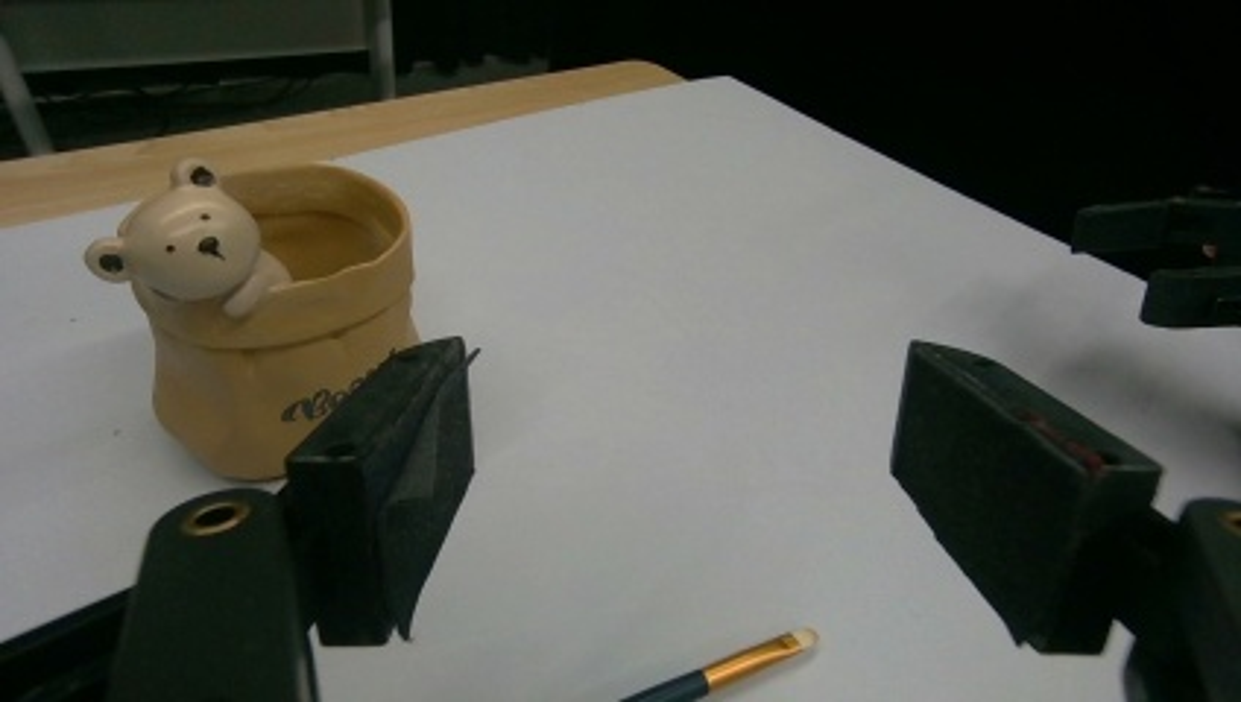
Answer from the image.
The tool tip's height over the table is 11.8 centimetres.
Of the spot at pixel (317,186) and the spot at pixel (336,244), the spot at pixel (317,186) is higher.
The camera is 19.6 centimetres above the table.
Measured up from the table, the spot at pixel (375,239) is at 5.9 centimetres.
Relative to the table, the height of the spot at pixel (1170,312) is 8.1 centimetres.
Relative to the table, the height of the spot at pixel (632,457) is 0.0 centimetres.
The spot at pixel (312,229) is 5.5 centimetres above the table.
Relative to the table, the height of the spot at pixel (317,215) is 6.1 centimetres.
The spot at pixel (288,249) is 4.8 centimetres above the table.
